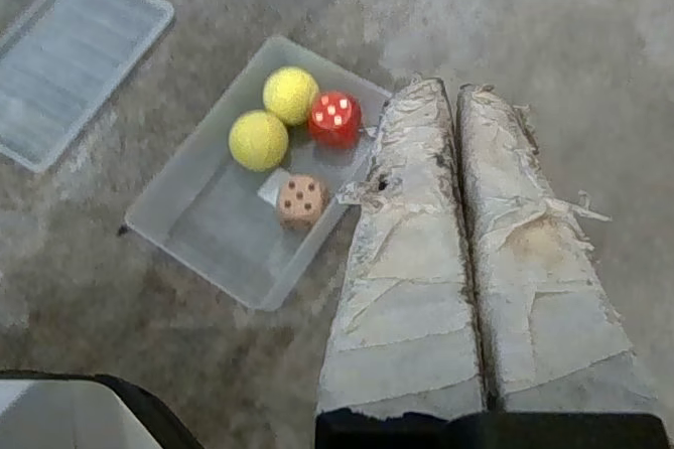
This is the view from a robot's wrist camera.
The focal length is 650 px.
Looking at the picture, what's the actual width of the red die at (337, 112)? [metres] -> 0.058 m
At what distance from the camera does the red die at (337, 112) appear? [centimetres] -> 72.5 cm
